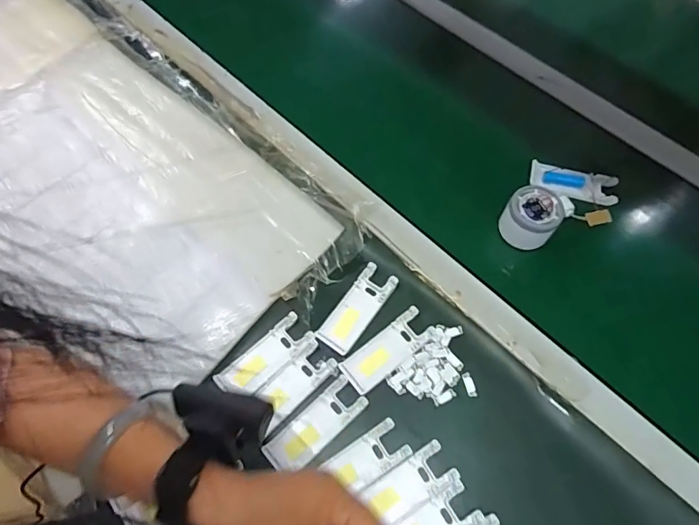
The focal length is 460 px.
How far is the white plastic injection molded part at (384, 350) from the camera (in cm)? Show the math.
Edge pixels: (342, 373), (419, 311)
Actual size ≈ 10.3 cm
Apparent size = √((419 − 342)² + (373 − 311)²) = 99 px
Distance = focal length × actual size ÷ apparent size = 460 × 10.3 ÷ 99 = 47.9 cm
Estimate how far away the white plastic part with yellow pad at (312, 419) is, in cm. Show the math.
Edge pixels: (266, 457), (348, 381)
Actual size ≈ 10.9 cm
Apparent size = √((348 − 266)² + (457 − 381)²) = 112 px
Distance = focal length × actual size ÷ apparent size = 460 × 10.9 ÷ 112 = 44.8 cm
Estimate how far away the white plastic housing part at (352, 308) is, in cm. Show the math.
Edge pixels: (394, 275), (336, 352)
Actual size ≈ 10.5 cm
Apparent size = √((394 − 336)² + (352 − 275)²) = 96 px
Distance = focal length × actual size ÷ apparent size = 460 × 10.5 ÷ 96 = 50.3 cm
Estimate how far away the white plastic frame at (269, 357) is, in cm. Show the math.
Edge pixels: (216, 383), (297, 316)
Actual size ≈ 11.0 cm
Apparent size = √((297 − 216)² + (383 − 316)²) = 105 px
Distance = focal length × actual size ÷ apparent size = 460 × 11.0 ÷ 105 = 48.2 cm
